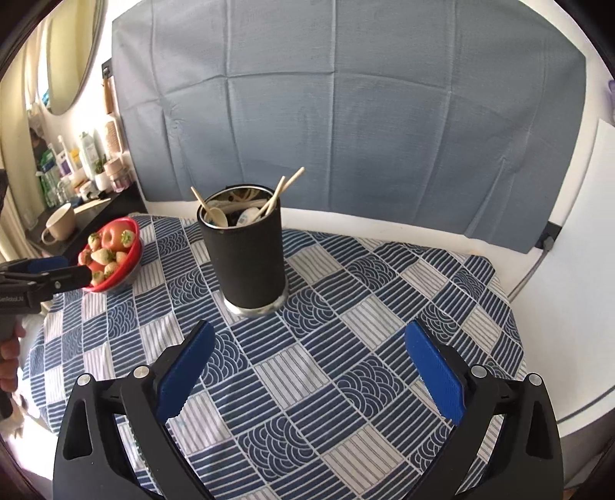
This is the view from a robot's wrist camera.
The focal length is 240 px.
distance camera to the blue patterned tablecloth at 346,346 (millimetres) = 313
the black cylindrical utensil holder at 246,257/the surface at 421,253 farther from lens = surface at 421,253
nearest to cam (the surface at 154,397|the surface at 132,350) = surface at 154,397
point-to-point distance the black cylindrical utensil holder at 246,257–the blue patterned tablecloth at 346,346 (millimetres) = 182
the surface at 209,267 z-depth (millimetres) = 417
